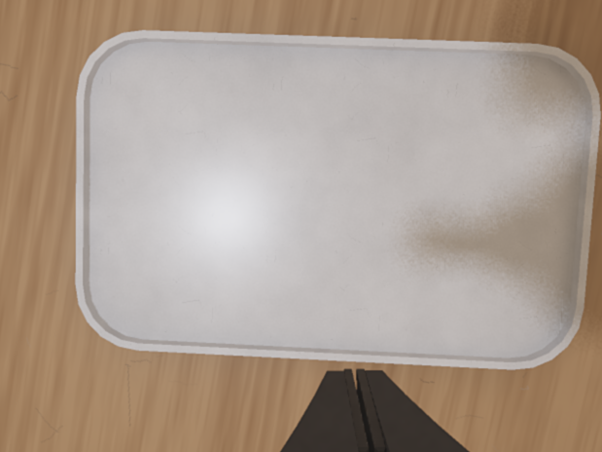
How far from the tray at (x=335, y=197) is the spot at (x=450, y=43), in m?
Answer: around 0.108m
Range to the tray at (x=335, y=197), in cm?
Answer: around 32.4cm
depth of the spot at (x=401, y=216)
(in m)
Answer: around 0.324m
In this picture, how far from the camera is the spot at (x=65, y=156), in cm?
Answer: around 33.1cm
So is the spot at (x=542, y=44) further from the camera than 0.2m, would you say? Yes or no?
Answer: yes
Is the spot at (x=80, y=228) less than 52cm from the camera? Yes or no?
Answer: yes
